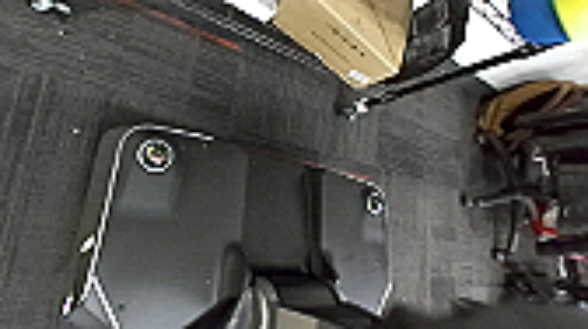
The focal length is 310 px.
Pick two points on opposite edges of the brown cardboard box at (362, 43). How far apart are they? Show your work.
Real span ~ 27.4 cm
Edges: (299, 43), (404, 43)
Span in the image = 404 - 299 = 105 px
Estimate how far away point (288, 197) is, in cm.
71.3
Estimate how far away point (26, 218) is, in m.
0.63
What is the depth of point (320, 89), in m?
1.11
